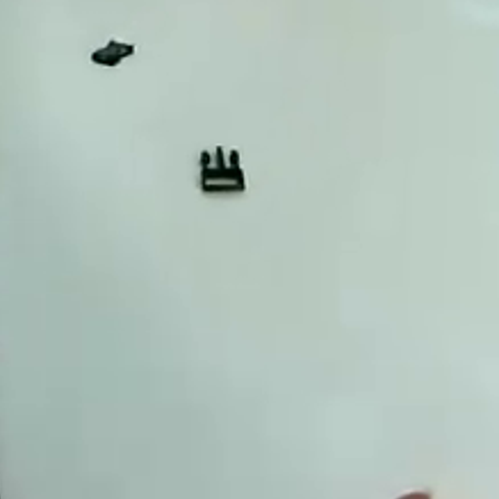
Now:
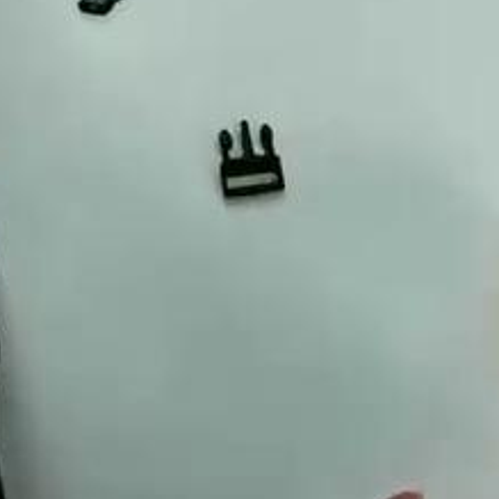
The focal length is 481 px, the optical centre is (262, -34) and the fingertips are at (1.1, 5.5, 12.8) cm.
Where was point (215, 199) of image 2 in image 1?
[195, 194]
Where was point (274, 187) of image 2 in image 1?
[237, 188]
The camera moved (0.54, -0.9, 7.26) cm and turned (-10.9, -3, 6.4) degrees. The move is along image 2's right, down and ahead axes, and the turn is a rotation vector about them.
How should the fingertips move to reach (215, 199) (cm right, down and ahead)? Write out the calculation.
In image 1: (195, 194)
Lens distortion: noticeable, but triangulation still works here
Without the rotation = (195, 194) rotated by (10.9, 3, -6.4) degrees = (243, 94)
Parallax in y = 94 - 199 = -105 px
Pixels from centre = 94 - (-34) = 128 px
Depth = (focal length * move down - pixels from centre * move ahead) / parallax = (481 * (-0.9) - 128 * 7.26) / (-105) = (-432.9 - 929.28) / (-105) = -1362.18 / (-105) = 13.0 cm
Right of the camera: about -1.4 cm
Down from the camera: about 6.9 cm
Offset = (right, down, depth) - fingertips = (-1.4, 6.9, 13.0) - (1.1, 5.5, 12.8) = (-2.5, 1.4, 0.2) cm
Between the fingers? maybe
